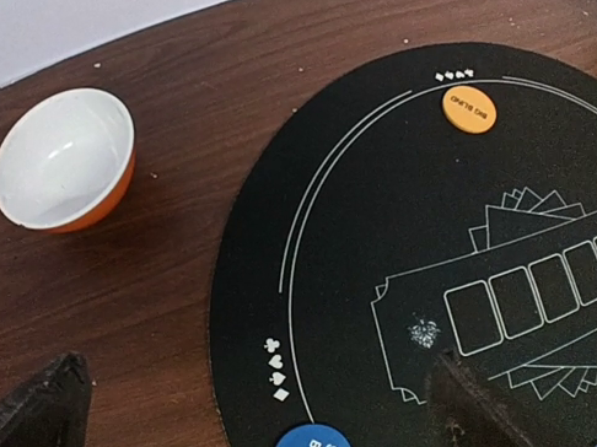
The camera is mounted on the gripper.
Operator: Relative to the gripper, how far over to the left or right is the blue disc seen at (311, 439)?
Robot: 0.032 metres right to line up with the blue disc seen at (311, 439).
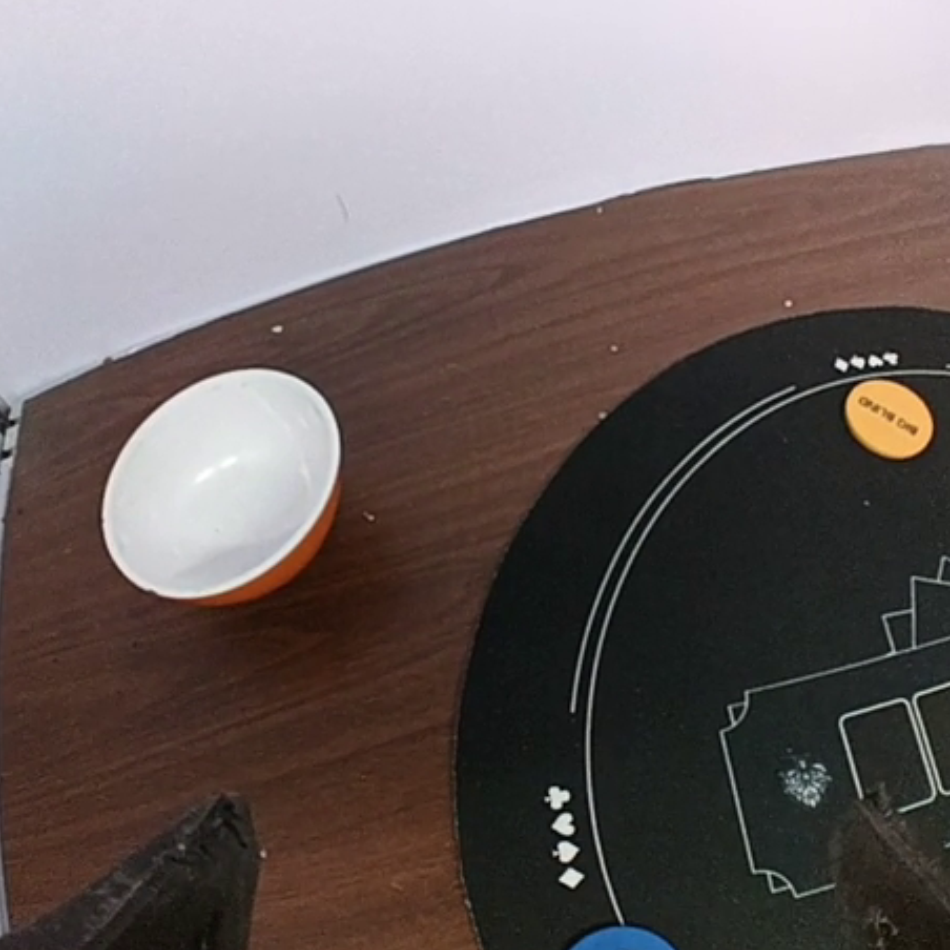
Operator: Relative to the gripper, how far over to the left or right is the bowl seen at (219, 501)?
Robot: 0.160 metres left to line up with the bowl seen at (219, 501).
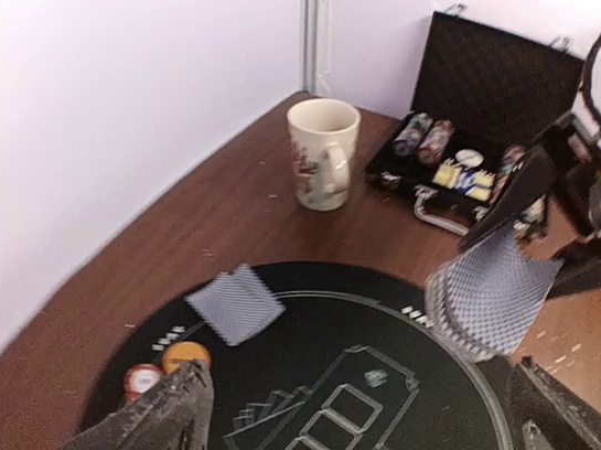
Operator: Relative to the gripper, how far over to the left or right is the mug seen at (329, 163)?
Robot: 0.040 metres left to line up with the mug seen at (329, 163).
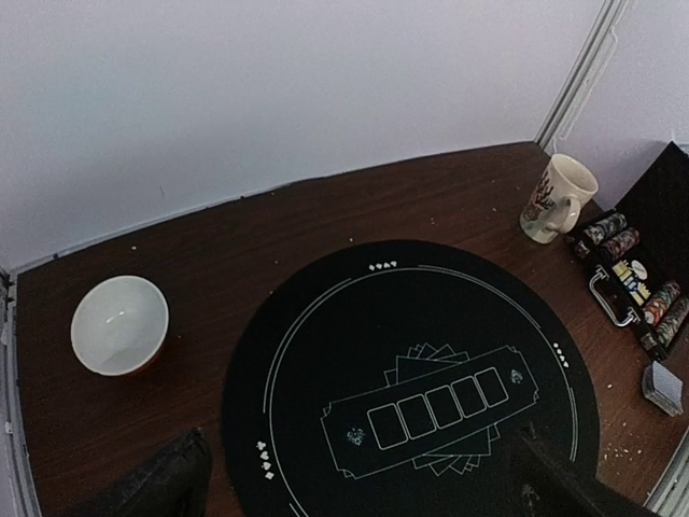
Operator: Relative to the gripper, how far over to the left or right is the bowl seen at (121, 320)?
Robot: 0.274 metres left to line up with the bowl seen at (121, 320).
